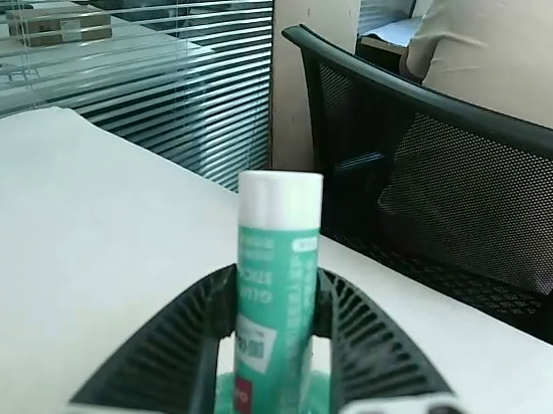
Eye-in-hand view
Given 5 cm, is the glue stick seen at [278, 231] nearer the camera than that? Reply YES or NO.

NO

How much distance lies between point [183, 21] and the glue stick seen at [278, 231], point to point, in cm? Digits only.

84.8

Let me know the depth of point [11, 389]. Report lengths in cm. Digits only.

34.3

